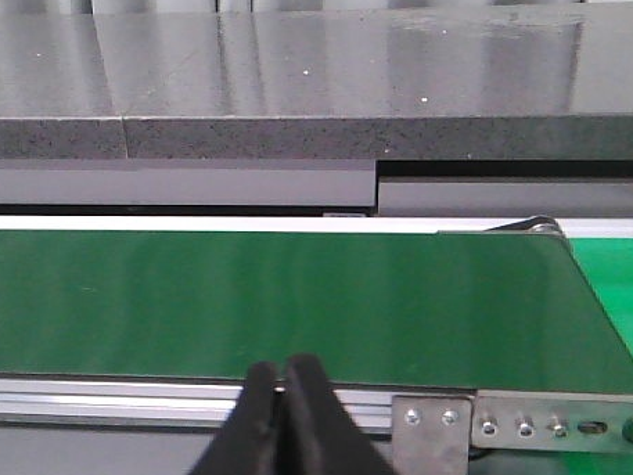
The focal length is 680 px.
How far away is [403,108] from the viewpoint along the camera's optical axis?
59.3 cm

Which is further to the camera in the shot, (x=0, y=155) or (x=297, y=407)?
(x=0, y=155)

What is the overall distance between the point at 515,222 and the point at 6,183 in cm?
46.7

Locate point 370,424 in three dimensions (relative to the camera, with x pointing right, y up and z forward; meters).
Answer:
(0.024, -0.082, 0.301)

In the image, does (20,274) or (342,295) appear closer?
(342,295)

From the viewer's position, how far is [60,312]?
356 mm

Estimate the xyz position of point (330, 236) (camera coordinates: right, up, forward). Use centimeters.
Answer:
(0.9, 0.1, 42.4)

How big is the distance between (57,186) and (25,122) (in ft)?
0.220

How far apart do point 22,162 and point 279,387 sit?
58.9cm

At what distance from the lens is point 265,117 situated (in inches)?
22.96

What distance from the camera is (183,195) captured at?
0.631 metres

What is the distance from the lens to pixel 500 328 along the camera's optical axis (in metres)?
0.331

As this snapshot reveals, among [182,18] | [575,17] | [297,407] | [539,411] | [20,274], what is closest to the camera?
[297,407]

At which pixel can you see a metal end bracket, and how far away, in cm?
(558, 425), 28.7 cm

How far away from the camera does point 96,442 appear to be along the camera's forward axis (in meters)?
0.371

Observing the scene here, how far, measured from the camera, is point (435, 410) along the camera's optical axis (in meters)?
0.291

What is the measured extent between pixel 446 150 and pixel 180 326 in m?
0.320

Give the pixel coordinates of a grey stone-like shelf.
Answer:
(254, 75)

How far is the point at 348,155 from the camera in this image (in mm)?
589
